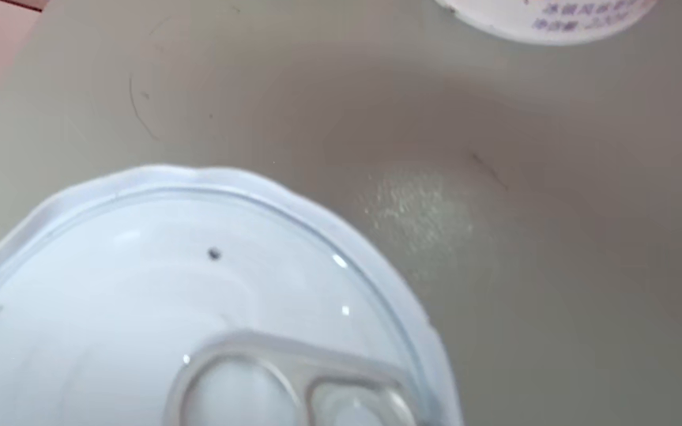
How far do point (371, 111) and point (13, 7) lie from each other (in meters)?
0.621

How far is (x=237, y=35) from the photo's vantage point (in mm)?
174

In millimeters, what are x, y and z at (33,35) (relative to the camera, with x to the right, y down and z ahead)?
(-105, -58, 160)

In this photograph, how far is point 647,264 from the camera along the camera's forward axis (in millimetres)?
164

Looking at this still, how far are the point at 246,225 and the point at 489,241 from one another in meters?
0.088

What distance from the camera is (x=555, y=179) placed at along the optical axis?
17.0 cm

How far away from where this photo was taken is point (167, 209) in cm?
8.6

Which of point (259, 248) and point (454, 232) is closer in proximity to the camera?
point (259, 248)

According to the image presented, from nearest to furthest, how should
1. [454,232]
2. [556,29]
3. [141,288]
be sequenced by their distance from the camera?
[141,288]
[454,232]
[556,29]

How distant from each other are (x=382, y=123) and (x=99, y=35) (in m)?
0.097

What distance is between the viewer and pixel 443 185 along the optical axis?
164 mm

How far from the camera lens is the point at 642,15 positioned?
0.640 feet

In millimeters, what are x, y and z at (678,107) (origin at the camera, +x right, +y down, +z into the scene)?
(87, -29, 185)

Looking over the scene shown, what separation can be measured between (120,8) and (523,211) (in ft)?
0.451

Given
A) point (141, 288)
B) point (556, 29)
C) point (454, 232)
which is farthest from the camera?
point (556, 29)

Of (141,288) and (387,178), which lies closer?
(141,288)

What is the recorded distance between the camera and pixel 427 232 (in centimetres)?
15.7

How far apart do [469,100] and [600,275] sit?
0.174 ft

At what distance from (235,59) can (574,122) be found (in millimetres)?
98

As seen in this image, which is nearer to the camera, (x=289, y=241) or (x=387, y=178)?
(x=289, y=241)

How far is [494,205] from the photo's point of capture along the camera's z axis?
0.164m

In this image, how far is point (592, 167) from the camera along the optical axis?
0.568 feet

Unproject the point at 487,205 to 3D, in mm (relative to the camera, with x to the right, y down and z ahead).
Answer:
(36, -3, 163)
